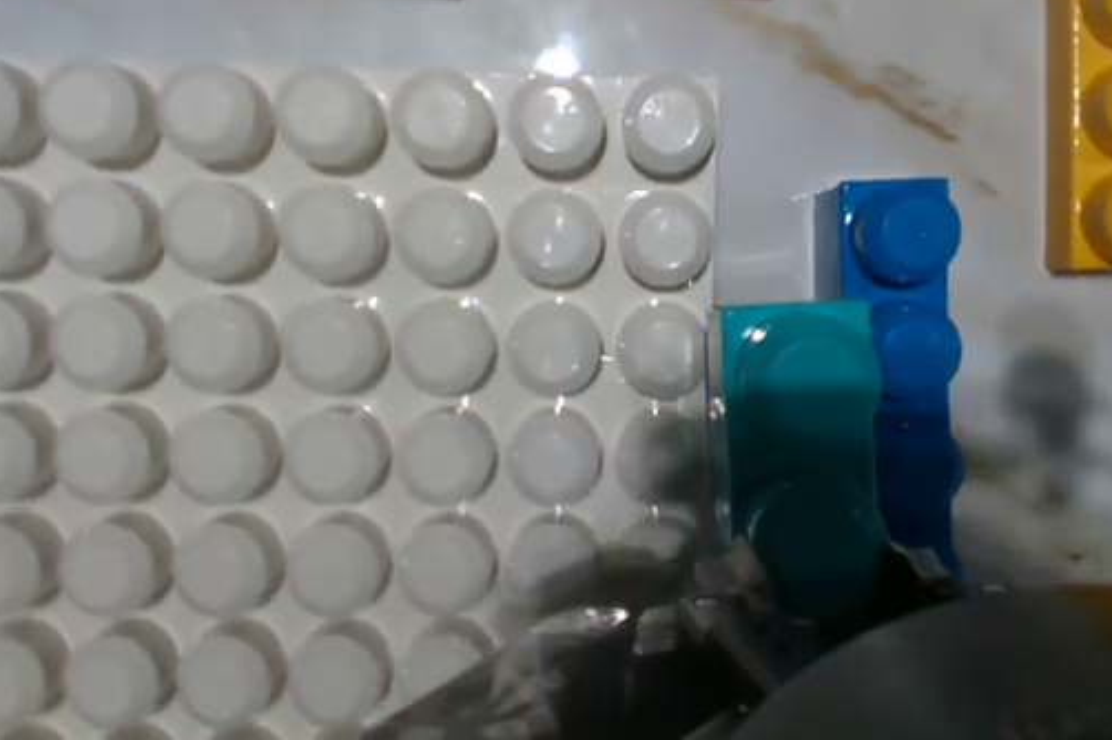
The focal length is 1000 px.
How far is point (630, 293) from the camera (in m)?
0.298
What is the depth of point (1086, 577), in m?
0.336
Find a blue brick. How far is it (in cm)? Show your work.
Location: (898, 218)
Edge pixels: (881, 180), (952, 518)
Span in the image = sqrt((952 - 881)^2 + (518 - 180)^2) = 345 px
Physical span: about 9.7 cm
Depth = focal length * physical span / span in the image = 1000 * 9.7 / 345 = 28.1 cm
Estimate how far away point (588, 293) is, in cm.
29.7
